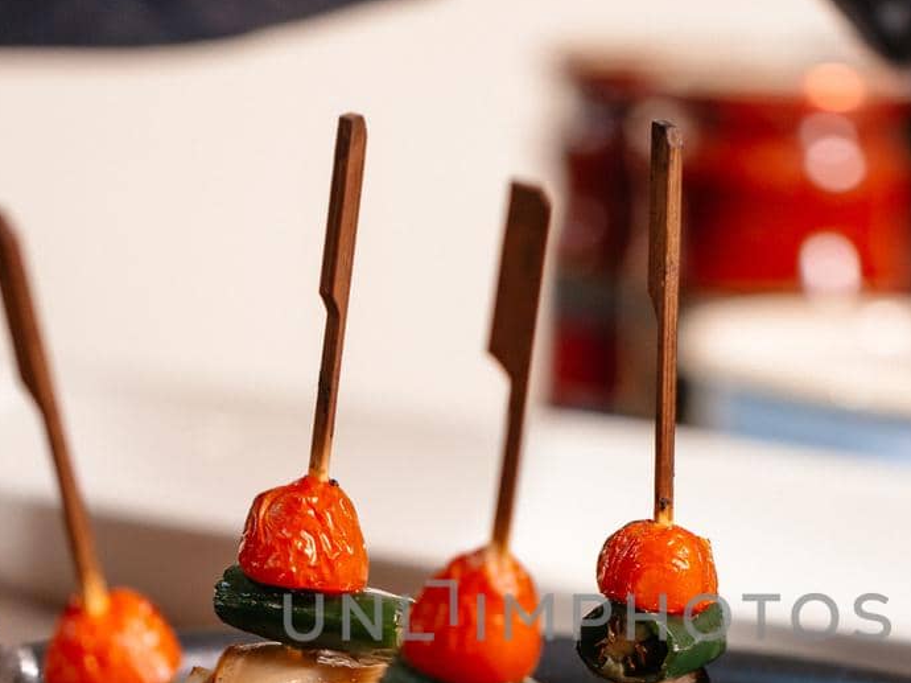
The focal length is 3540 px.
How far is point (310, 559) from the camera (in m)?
0.611
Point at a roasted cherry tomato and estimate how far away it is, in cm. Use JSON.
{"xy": [475, 624], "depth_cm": 55.1}
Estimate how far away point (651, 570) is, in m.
0.612
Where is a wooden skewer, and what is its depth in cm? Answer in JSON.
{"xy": [44, 396], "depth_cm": 53.6}
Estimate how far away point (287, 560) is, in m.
0.611
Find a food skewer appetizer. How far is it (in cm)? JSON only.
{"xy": [667, 655], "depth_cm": 60.8}
